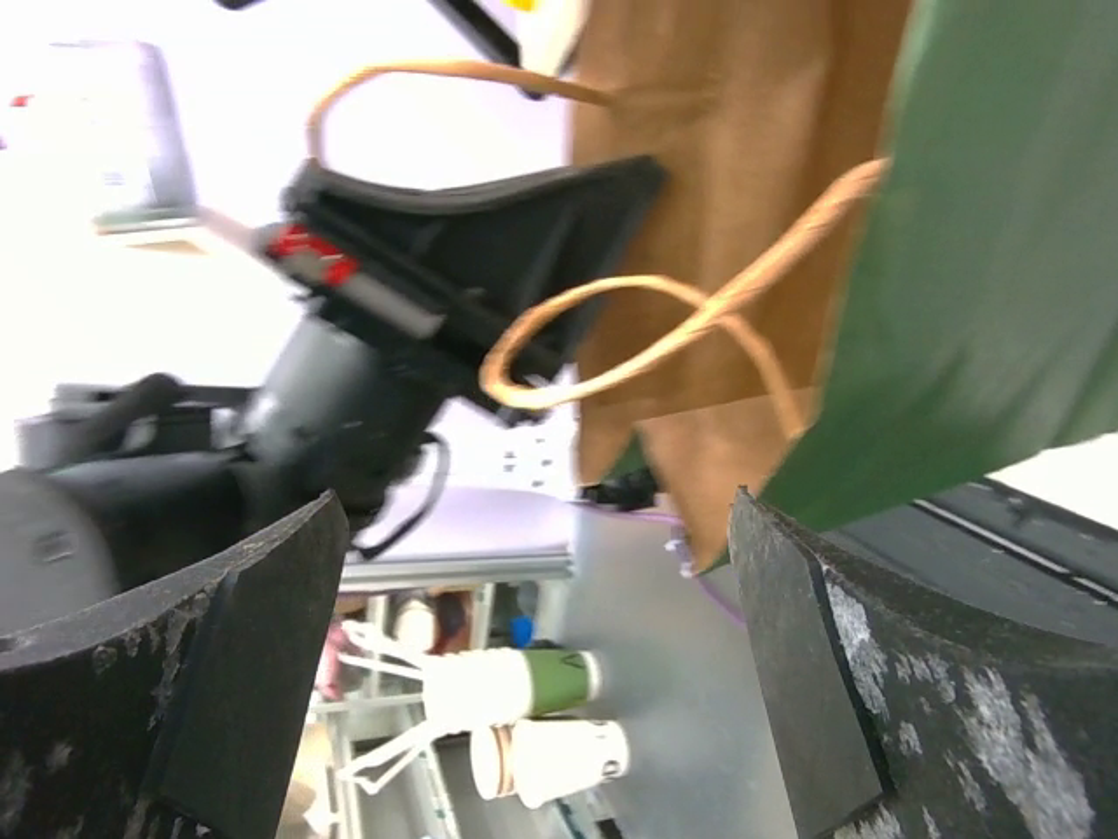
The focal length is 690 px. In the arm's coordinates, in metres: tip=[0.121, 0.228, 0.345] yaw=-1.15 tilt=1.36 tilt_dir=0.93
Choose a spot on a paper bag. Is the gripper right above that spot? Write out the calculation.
Paper bag: at (755, 97)
Where the gripper would land: right of the picture
Gap right in the picture: about -0.029 m
Gap up in the picture: about 0.141 m
Picture right, in the arm's axes = (cos(yaw), sin(yaw)) = (cos(-1.15), sin(-1.15)) = (0.408, -0.913)
Picture up, in the arm's axes = (-sin(yaw), cos(yaw)) = (0.913, 0.408)
Move = gap right * picture right + gap up * picture up = -0.029 * (0.408, -0.913) + 0.141 * (0.913, 0.408) = (0.117, 0.084) m
Goal = tip + move = (0.121, 0.228) + (0.117, 0.084) = (0.238, 0.312) m
Distance to move = sqrt(0.117^2 + 0.084^2) = 0.144 m
Lined up (within 0.02 m)? 0.144 >= 0.02, so no
